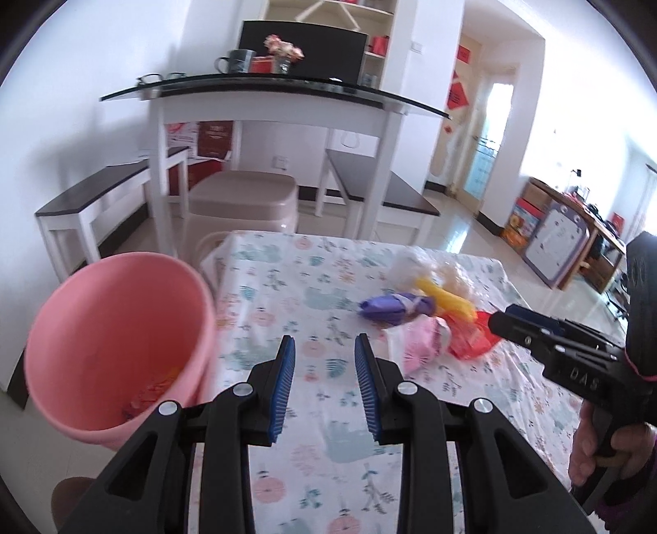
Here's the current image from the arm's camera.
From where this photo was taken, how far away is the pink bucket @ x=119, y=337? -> about 25.4cm
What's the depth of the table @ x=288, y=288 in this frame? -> about 30.3cm
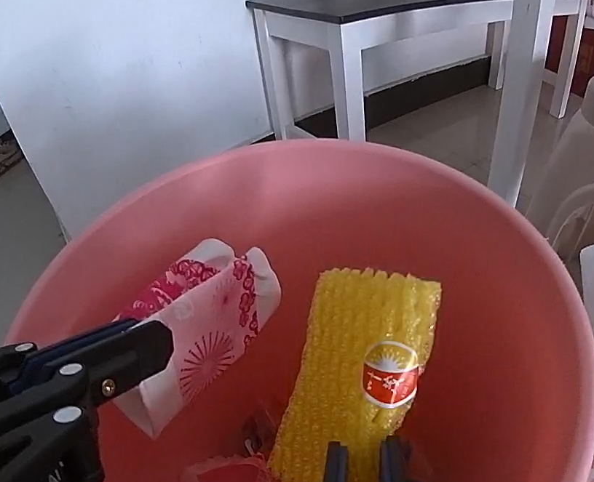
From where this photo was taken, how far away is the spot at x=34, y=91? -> about 70.2cm
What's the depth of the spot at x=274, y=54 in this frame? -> about 91.8cm
